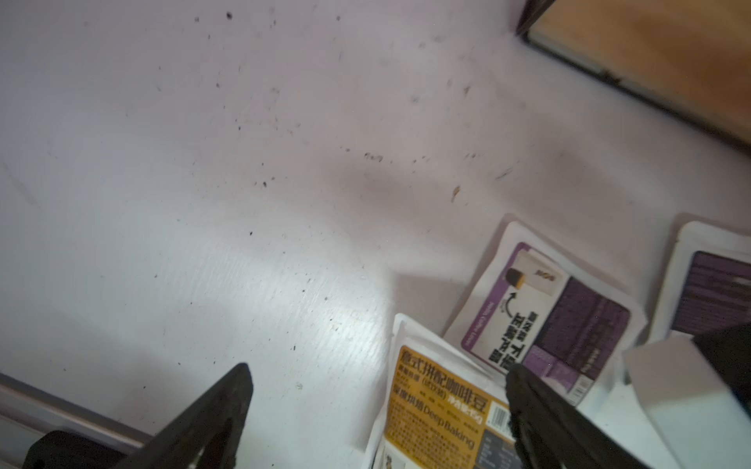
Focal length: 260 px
### Is the purple pouches at 545,321 on the gripper's right or left side?
right

### Along the viewing direction, how far away is the purple pouches at 545,321 in centimeters?
17.8

